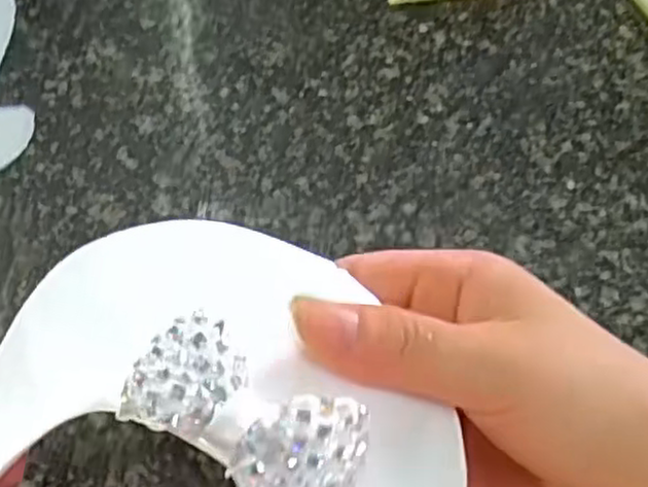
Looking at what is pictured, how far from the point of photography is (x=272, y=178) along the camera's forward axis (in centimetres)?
32.4

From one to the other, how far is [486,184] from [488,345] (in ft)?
0.49

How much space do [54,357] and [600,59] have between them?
28.3 centimetres

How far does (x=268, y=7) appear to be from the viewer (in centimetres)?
35.2

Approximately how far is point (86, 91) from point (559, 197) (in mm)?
212

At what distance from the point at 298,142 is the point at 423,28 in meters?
0.08

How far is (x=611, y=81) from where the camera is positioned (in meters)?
0.35

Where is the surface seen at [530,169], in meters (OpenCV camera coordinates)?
(0.090, -0.032, 0.337)

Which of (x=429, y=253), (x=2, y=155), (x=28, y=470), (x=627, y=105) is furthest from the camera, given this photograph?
(x=627, y=105)

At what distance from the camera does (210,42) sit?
343 millimetres

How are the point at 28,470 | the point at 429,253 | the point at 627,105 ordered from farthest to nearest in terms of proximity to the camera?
the point at 627,105
the point at 28,470
the point at 429,253

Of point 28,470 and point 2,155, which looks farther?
point 2,155

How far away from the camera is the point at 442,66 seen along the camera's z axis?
350 millimetres

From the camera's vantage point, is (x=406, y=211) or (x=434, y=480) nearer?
(x=434, y=480)

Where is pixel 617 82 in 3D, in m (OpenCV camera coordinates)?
(0.134, -0.073, 0.355)

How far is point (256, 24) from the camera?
0.35 metres

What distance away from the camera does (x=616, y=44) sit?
0.36 m

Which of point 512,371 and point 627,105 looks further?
point 627,105

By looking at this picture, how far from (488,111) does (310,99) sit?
0.263 feet

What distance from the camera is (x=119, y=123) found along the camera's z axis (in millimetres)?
325

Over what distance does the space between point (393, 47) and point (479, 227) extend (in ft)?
0.31

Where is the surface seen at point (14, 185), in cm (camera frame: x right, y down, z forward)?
(-13.1, -2.4, 31.1)

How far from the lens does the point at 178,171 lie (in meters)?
0.32
